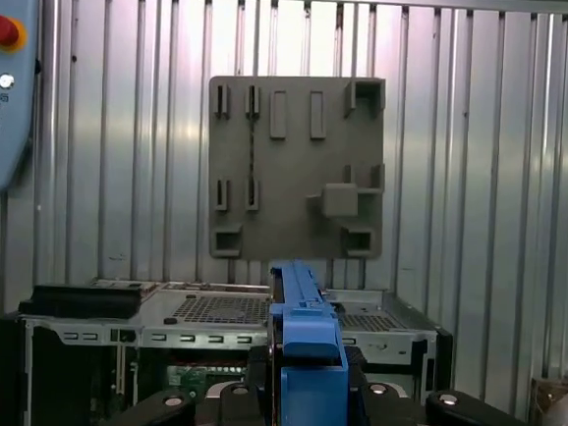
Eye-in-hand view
**Question:** Let me know the depth of point (386, 265).
(A) 93.5 cm
(B) 181.0 cm
(C) 48.3 cm
**Answer:** (C)

**Question:** Who's farther from the camera here, point (41, 389) or point (181, 267)?
(A) point (41, 389)
(B) point (181, 267)
**Answer:** (B)

**Question:** camera to point (484, 40) distance pls
(A) 80.8 cm
(B) 48.3 cm
**Answer:** (B)

